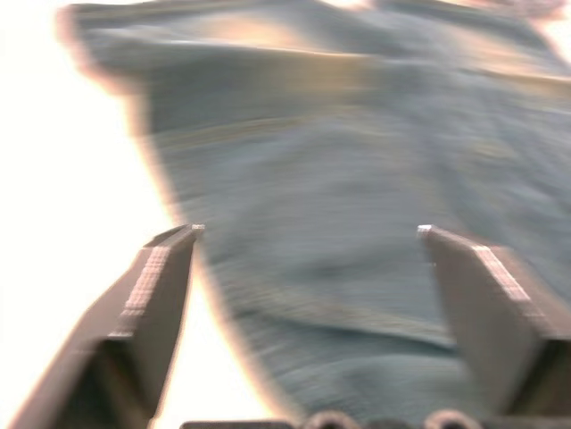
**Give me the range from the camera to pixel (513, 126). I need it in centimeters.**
26.9 cm

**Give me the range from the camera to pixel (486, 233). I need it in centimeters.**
20.2 cm

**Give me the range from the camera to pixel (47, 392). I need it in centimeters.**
6.1 cm

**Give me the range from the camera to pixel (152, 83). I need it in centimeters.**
22.3 cm

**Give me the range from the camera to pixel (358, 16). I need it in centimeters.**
34.6 cm

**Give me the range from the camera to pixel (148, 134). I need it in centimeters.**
20.2 cm

